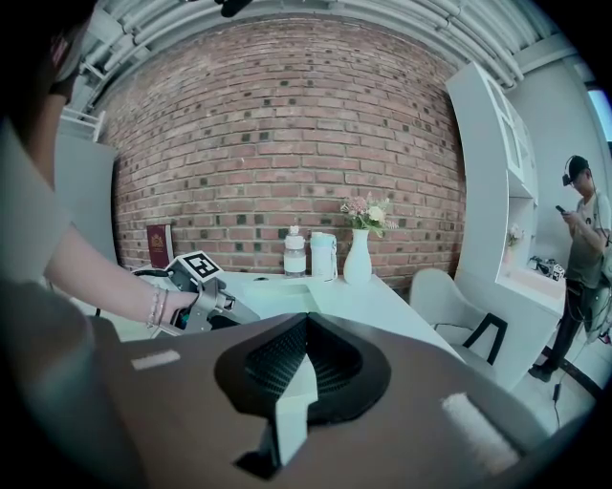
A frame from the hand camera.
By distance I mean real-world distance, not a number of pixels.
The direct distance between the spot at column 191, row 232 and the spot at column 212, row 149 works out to thirty-nine centimetres.
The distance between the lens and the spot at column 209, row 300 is eighteen centimetres.
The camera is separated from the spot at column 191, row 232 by fifty-six centimetres.
